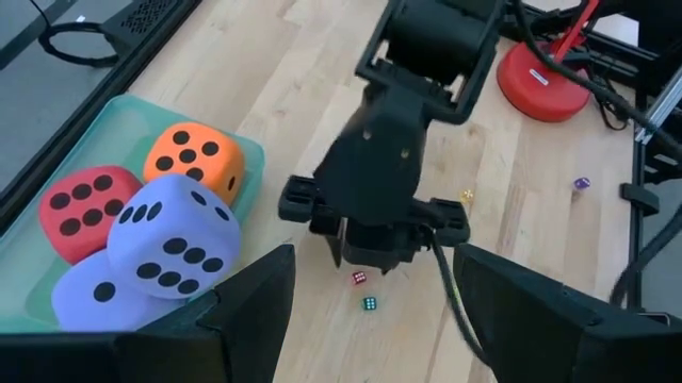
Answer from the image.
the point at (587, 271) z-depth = 457 millimetres
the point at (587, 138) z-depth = 544 millimetres
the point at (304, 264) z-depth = 407 millimetres
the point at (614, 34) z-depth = 640 millimetres
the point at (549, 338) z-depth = 65 millimetres
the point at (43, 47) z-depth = 1362 millimetres
